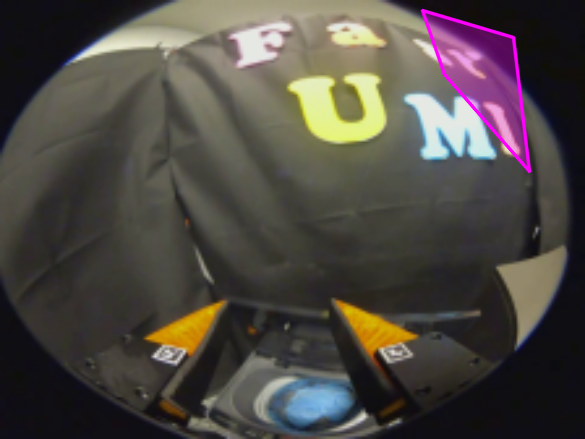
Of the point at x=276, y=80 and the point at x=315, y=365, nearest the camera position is the point at x=315, y=365.
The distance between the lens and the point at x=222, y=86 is 51.8 centimetres.
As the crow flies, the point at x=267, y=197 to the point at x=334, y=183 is 23.3 centimetres.
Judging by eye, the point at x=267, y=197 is 65.6 centimetres from the camera.
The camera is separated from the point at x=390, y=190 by 62.2 centimetres.
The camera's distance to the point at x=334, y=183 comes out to 64.5 centimetres.
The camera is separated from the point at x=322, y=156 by 62.2 centimetres.
